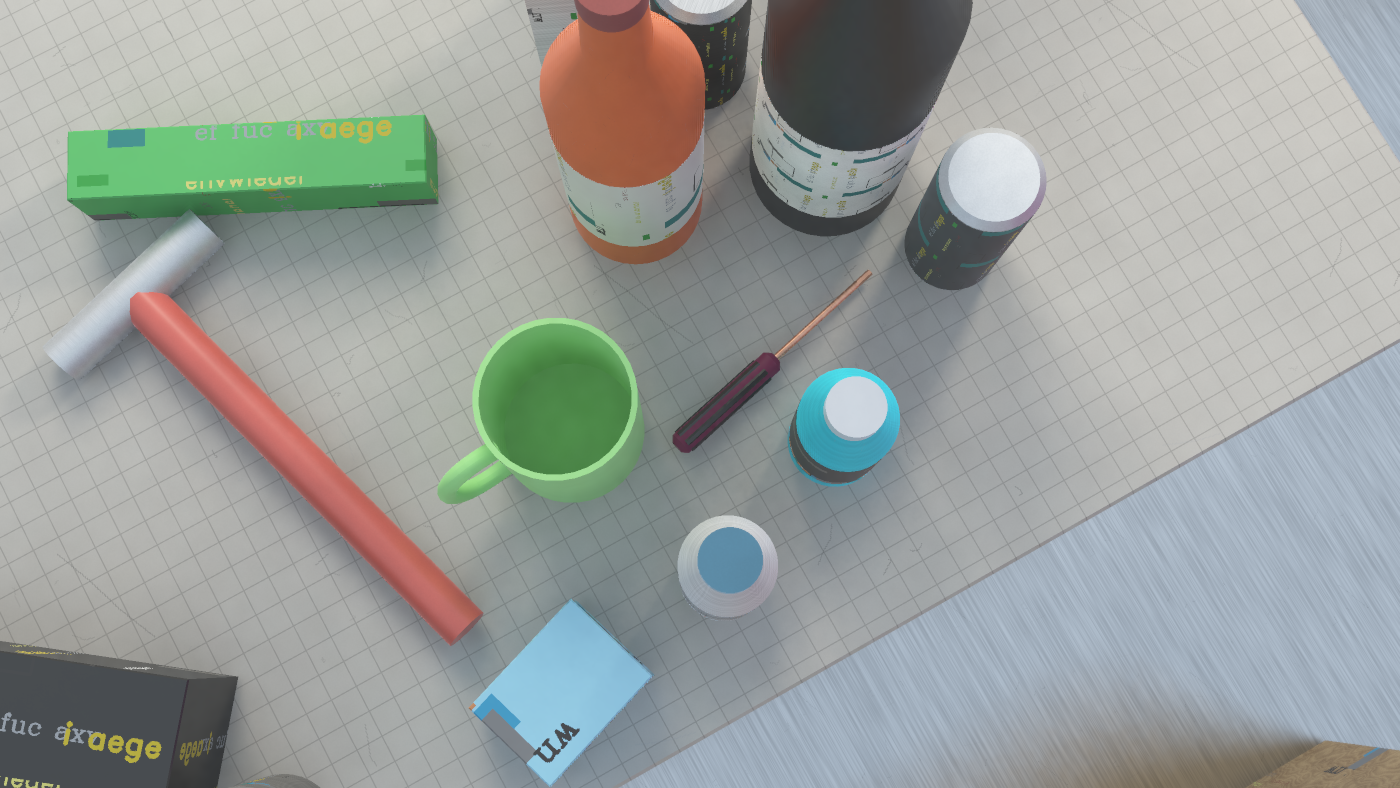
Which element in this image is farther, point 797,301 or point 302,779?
point 797,301

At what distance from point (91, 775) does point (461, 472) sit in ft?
0.757

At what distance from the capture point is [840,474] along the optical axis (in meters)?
0.820

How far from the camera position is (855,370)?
0.801m

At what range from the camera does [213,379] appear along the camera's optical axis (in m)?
0.862

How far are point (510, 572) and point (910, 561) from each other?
221mm

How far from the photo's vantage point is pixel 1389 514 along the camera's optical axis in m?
1.592

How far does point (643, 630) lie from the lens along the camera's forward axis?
866mm

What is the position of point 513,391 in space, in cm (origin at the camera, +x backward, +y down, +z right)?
(-87.3, -0.1, -10.3)

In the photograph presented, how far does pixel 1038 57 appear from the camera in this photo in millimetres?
922

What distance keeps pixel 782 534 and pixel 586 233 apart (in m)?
0.199

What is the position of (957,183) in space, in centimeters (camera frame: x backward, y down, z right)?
(-77.0, -10.3, 12.6)

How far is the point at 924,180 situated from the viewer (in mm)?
909

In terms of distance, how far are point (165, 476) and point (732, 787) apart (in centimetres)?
81.7

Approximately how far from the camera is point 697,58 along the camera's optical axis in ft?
2.363

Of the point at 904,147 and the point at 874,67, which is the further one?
the point at 904,147

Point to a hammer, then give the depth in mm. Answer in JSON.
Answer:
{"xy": [252, 414], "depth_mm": 859}

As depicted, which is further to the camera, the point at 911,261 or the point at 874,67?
the point at 911,261

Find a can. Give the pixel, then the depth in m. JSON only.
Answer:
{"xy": [974, 207], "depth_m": 0.768}
